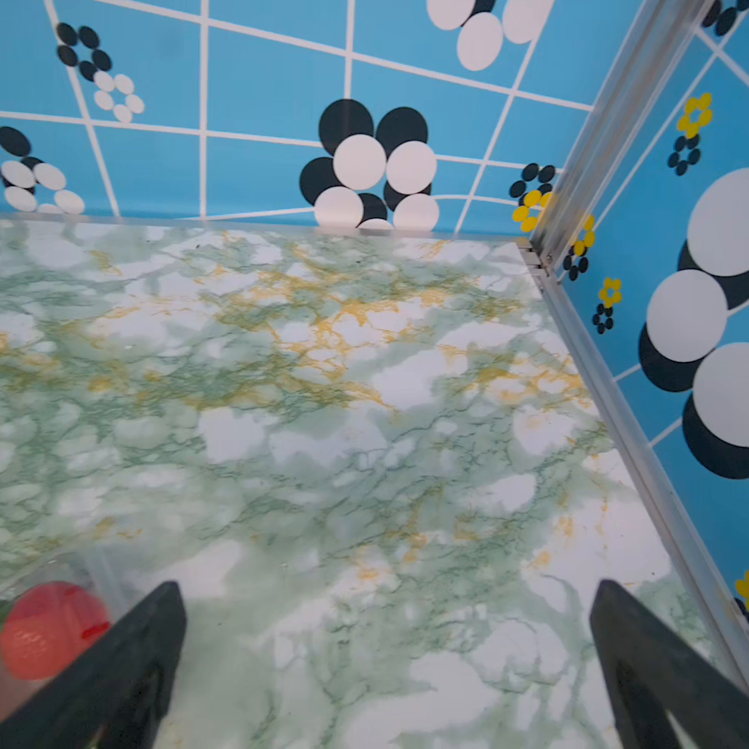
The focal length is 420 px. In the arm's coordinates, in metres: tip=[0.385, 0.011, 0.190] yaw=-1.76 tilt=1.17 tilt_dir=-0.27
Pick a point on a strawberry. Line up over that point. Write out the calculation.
Strawberry: pixel (55, 622)
Spot straight below the gripper: (319, 686)
Error right in the picture ≈ -0.125 m
Error up in the picture ≈ 0.017 m
Picture right, in the arm's axes = (cos(yaw), sin(yaw)) = (cos(-1.76), sin(-1.76)) = (-0.188, -0.982)
Picture up, in the arm's axes = (-sin(yaw), cos(yaw)) = (0.982, -0.188)
Move = error right × picture right + error up × picture up = -0.125 × (-0.188, -0.982) + 0.017 × (0.982, -0.188) = (0.040, 0.120) m
New position = tip + move = (0.385, 0.011) + (0.040, 0.120) = (0.425, 0.131) m
Length of the move = √(0.040² + 0.120²) = 0.126 m
Lined up to begin with (within 0.02 m)? 0.126 ≥ 0.02, so no
